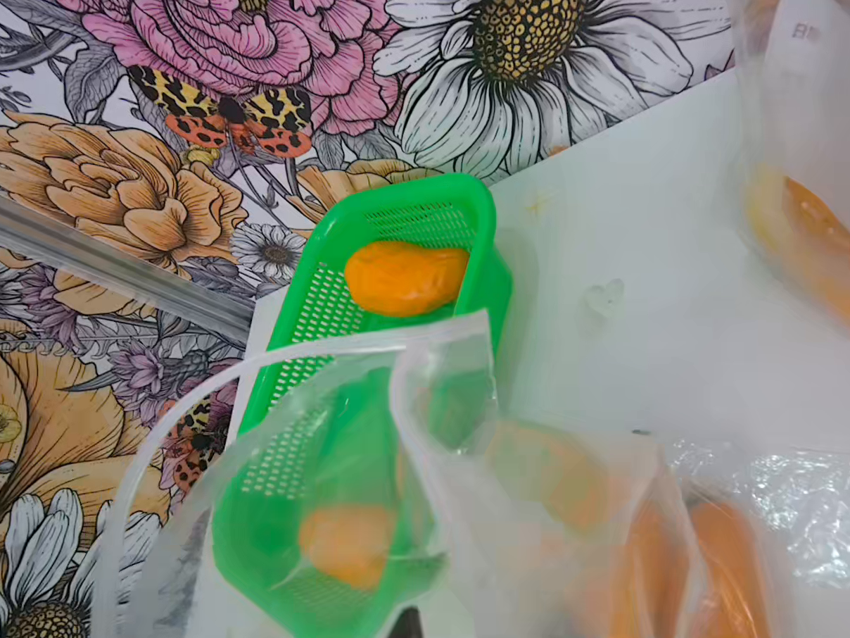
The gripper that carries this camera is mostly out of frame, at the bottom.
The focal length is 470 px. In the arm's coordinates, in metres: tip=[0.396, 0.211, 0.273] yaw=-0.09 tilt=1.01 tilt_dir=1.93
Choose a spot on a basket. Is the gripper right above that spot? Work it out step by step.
Basket: at (482, 207)
Where the gripper would land: (726, 592)
Error right in the picture ≈ -0.121 m
Error up in the picture ≈ 0.265 m
Picture right, in the arm's axes = (cos(yaw), sin(yaw)) = (cos(-0.09), sin(-0.09)) = (0.996, -0.090)
Picture up, in the arm's axes = (-sin(yaw), cos(yaw)) = (0.090, 0.996)
Move = error right × picture right + error up × picture up = -0.121 × (0.996, -0.090) + 0.265 × (0.090, 0.996) = (-0.097, 0.275) m
Goal = tip + move = (0.396, 0.211) + (-0.097, 0.275) = (0.299, 0.486) m
Distance to move = √((-0.097)² + 0.275²) = 0.292 m
Lined up (within 0.02 m)? 0.292 ≥ 0.02, so no
